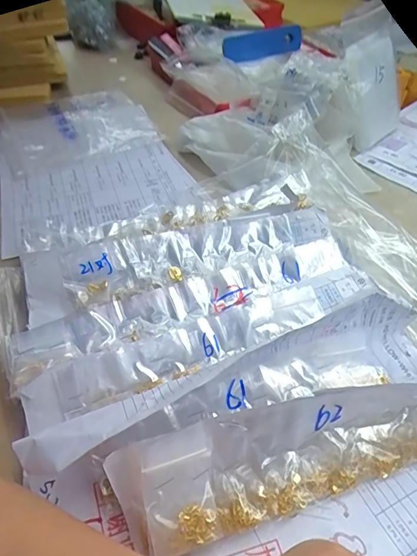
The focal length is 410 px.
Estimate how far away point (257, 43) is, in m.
0.64
